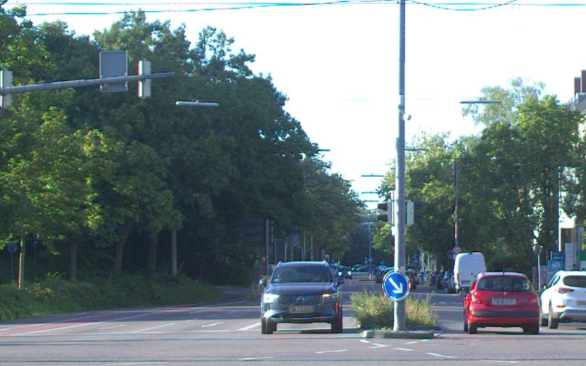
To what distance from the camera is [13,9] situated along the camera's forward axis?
68.8 m

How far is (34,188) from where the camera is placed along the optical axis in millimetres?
78566

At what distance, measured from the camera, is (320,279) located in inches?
1935

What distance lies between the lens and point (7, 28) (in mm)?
69461

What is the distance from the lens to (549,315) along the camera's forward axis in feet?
157

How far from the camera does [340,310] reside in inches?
1944

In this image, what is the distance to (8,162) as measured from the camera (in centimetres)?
7777

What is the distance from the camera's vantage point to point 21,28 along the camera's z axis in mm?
69337

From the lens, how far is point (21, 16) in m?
69.5

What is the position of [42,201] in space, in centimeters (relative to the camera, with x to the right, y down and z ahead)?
(-931, 69, 7772)
